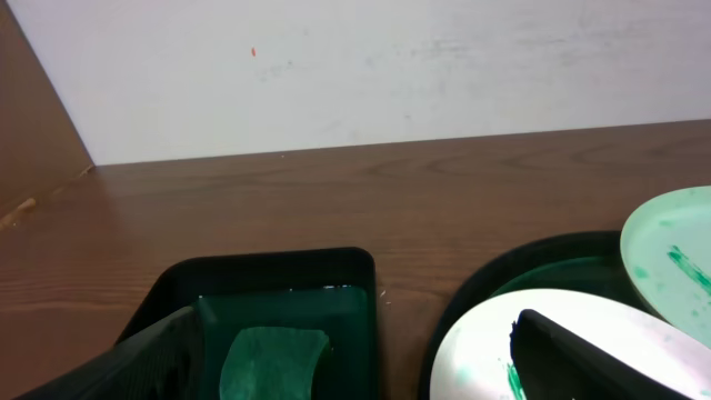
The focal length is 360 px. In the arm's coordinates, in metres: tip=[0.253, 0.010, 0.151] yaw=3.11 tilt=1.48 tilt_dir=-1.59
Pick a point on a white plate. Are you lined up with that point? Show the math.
White plate: pixel (478, 345)
Spot straight below the gripper: below the picture
Error right in the picture ≈ 0.072 m
Error up in the picture ≈ 0.100 m
Picture right, in the arm's axes = (cos(yaw), sin(yaw)) = (cos(3.11), sin(3.11)) = (-1.000, 0.032)
Picture up, in the arm's axes = (-sin(yaw), cos(yaw)) = (-0.032, -1.000)
Move = error right * picture right + error up * picture up = 0.072 * (-1.000, 0.032) + 0.100 * (-0.032, -1.000) = (-0.075, -0.098) m
Goal = tip + move = (0.253, 0.010) + (-0.075, -0.098) = (0.178, -0.088) m
Length of the move = sqrt((-0.075)^2 + (-0.098)^2) = 0.123 m
Lined up (within 0.02 m)? 0.123 >= 0.02, so no
